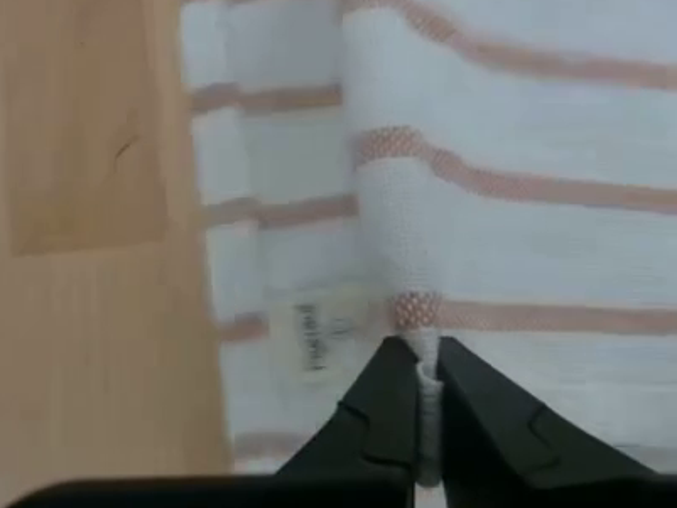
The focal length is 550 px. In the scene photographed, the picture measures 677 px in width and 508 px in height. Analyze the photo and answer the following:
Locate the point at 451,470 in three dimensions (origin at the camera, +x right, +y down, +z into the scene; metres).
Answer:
(0.017, 0.032, 0.080)

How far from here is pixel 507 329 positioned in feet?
0.505

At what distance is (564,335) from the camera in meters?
0.155

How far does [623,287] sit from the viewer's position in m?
0.156

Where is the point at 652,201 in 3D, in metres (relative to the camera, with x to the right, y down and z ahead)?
(0.095, -0.016, 0.158)

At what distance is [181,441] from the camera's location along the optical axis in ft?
0.531

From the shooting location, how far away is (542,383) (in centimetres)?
15.2

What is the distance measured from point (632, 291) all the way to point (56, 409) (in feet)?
0.574

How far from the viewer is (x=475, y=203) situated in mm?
156

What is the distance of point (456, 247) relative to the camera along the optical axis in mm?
155

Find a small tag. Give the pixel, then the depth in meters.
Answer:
[314,336], 0.160 meters

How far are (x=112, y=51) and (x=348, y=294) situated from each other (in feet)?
0.335

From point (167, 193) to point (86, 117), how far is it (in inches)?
1.34

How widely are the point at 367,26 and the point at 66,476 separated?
15.9 centimetres

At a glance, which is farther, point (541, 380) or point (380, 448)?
point (541, 380)

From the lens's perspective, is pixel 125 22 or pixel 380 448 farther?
pixel 125 22

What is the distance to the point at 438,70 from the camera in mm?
158
